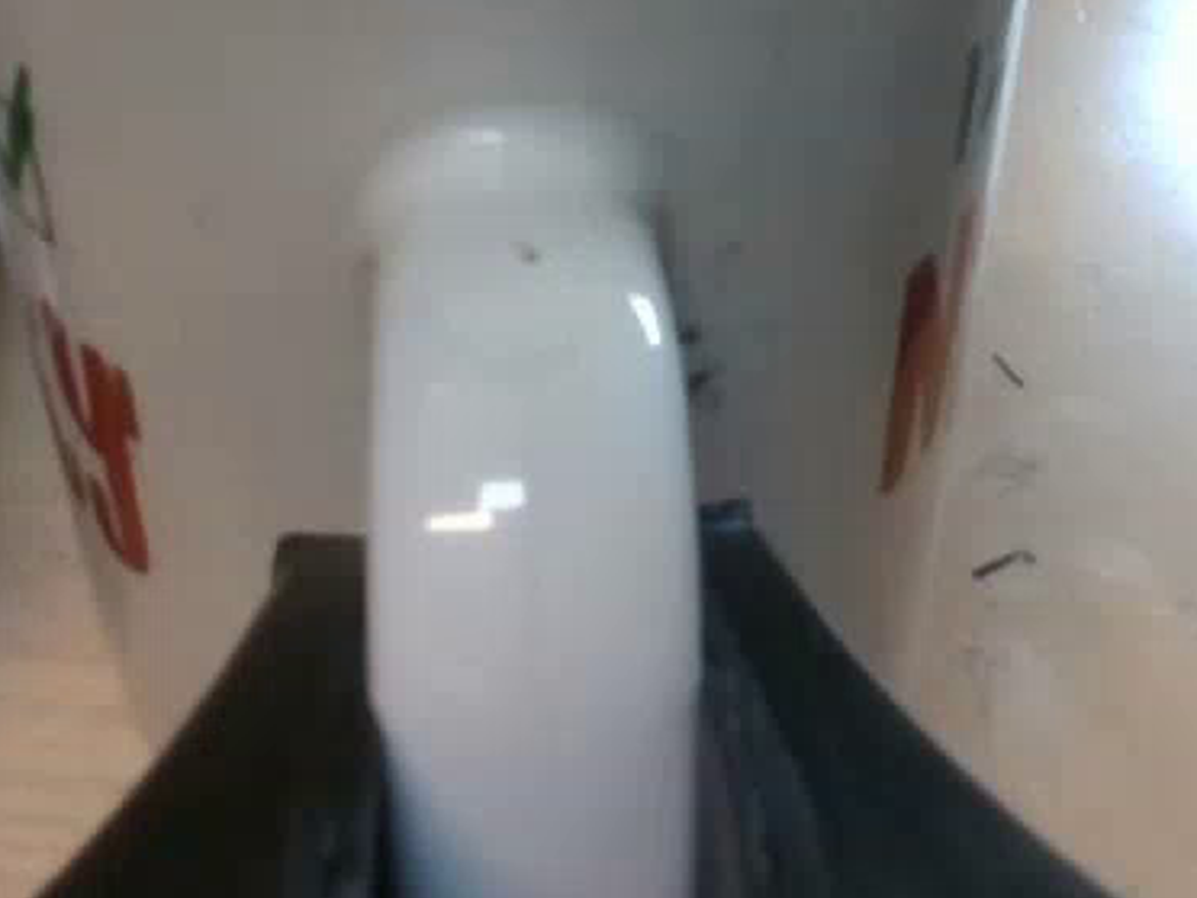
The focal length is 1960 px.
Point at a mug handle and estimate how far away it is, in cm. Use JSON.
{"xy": [535, 654], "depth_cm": 8.9}
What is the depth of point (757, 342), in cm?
14.4
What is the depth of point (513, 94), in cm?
12.1
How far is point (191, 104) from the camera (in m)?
0.123
